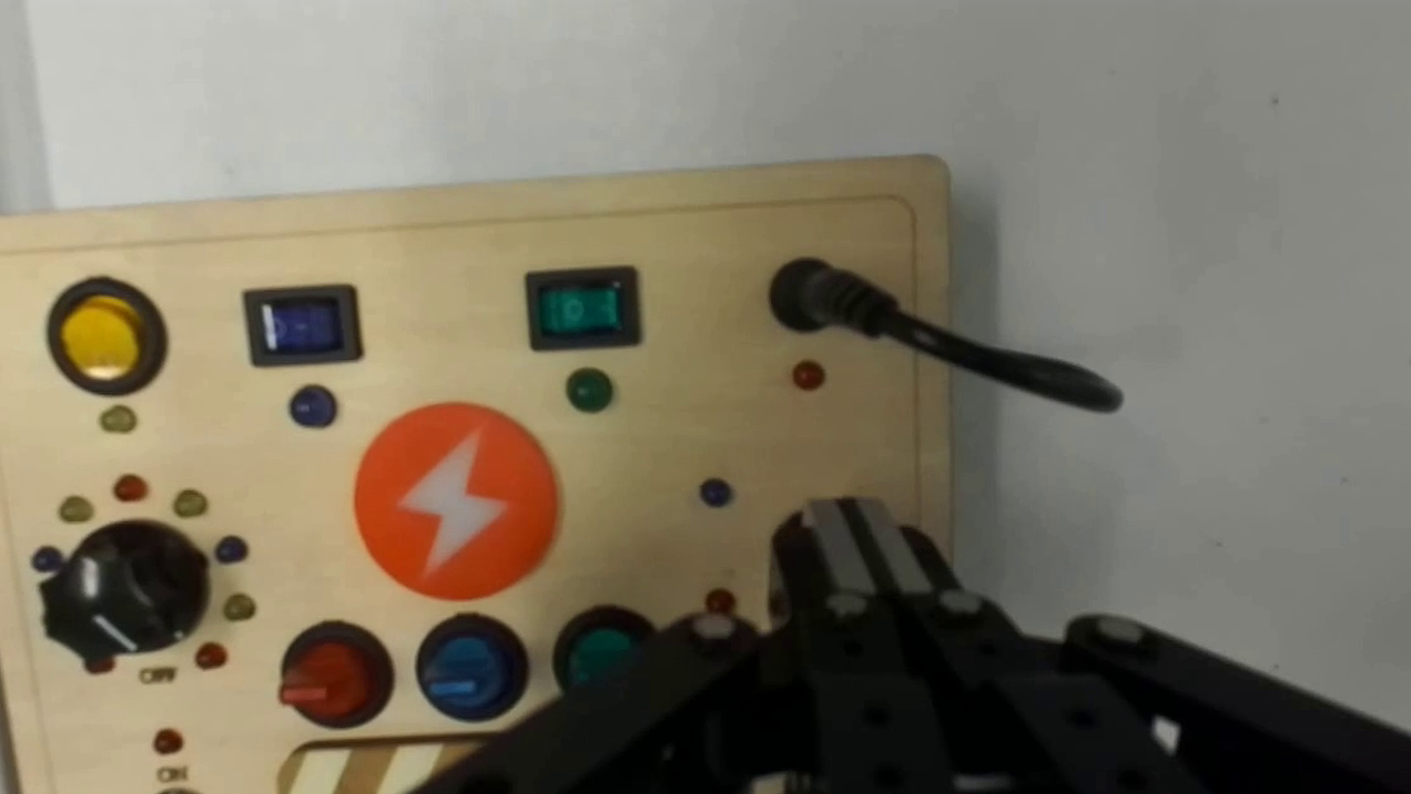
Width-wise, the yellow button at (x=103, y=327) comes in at 1.6 centimetres.
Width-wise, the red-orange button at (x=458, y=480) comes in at 4.2 centimetres.
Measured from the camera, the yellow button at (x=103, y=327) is 18.7 centimetres away.
